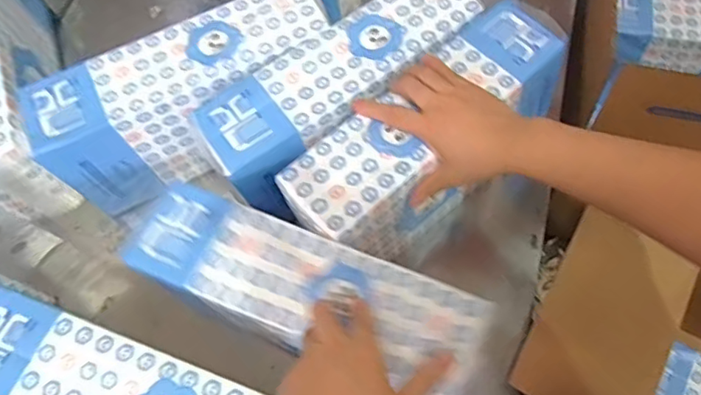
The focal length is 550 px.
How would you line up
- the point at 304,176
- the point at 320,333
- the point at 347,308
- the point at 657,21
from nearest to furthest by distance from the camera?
the point at 320,333 → the point at 347,308 → the point at 304,176 → the point at 657,21

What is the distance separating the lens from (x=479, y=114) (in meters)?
0.482

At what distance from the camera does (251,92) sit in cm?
56.6

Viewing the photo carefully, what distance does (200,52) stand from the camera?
23.46 inches

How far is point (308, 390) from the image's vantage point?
1.164 ft

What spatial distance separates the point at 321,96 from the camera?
0.559m

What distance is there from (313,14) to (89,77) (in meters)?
0.239

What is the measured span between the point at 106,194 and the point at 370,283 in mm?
352

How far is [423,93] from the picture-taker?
0.520 meters

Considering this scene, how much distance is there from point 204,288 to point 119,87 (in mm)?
239

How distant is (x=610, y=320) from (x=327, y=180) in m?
0.326

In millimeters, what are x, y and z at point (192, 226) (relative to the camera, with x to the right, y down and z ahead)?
(-140, 26, 514)

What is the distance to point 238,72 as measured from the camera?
0.587 m

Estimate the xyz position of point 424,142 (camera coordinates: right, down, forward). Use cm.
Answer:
(7.1, -5.2, 51.4)

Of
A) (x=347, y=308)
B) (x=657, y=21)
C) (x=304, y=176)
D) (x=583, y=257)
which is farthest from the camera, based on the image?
(x=657, y=21)

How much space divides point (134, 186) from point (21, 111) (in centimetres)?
13.4

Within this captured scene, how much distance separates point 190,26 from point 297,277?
310 mm

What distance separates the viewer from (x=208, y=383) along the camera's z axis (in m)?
0.453

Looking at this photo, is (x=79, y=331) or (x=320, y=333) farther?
(x=79, y=331)

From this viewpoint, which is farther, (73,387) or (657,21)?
(657,21)

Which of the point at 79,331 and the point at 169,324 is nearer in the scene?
the point at 79,331

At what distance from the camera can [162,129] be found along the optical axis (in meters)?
0.610

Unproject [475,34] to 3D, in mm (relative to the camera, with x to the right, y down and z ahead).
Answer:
(132, -171, 570)
